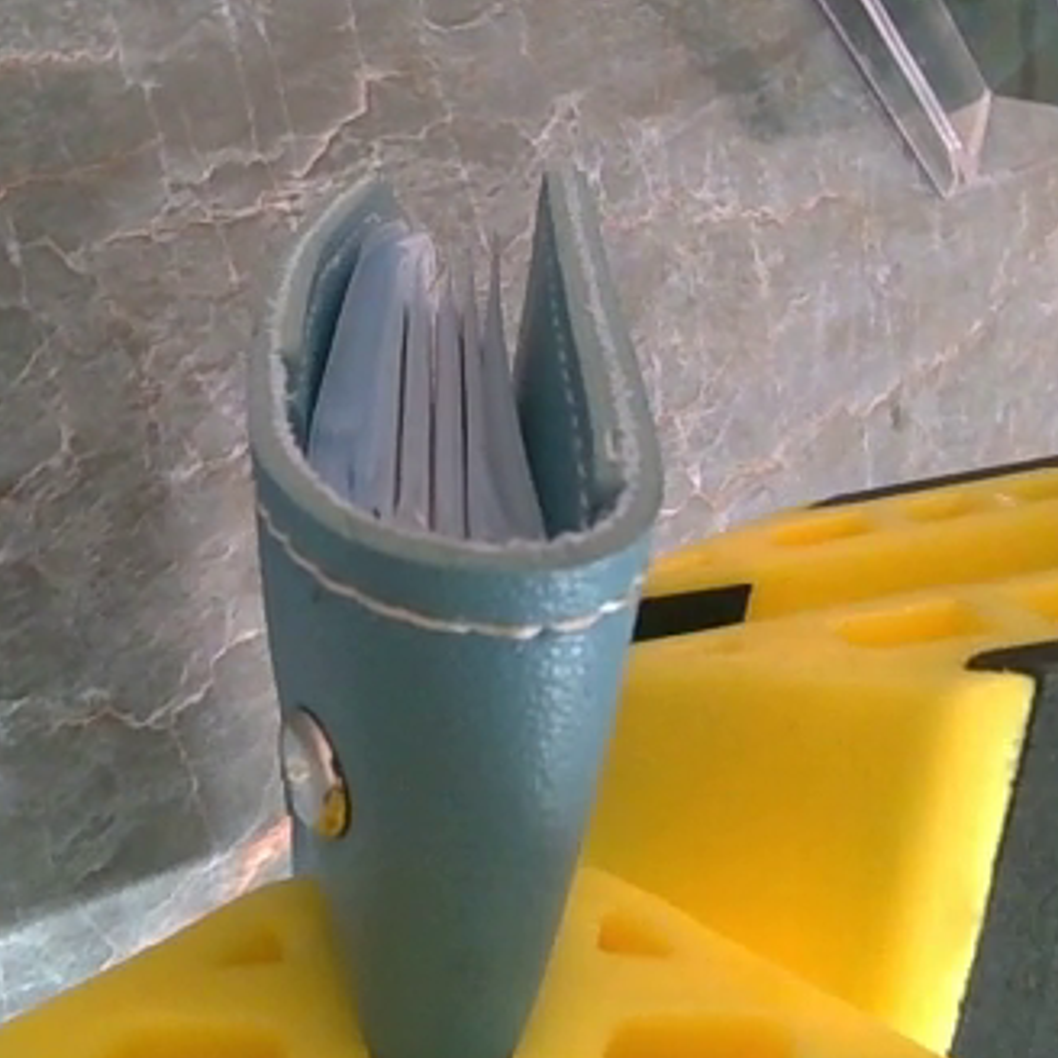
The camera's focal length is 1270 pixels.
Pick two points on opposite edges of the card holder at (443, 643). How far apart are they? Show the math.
True size ≈ 1.7 cm
Opposite edges: (282, 729), (617, 701)
Size in the image = √((617 − 282)² + (729 − 701)²) = 336 px
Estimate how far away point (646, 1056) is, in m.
0.071
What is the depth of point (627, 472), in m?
0.060
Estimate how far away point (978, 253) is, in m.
0.364
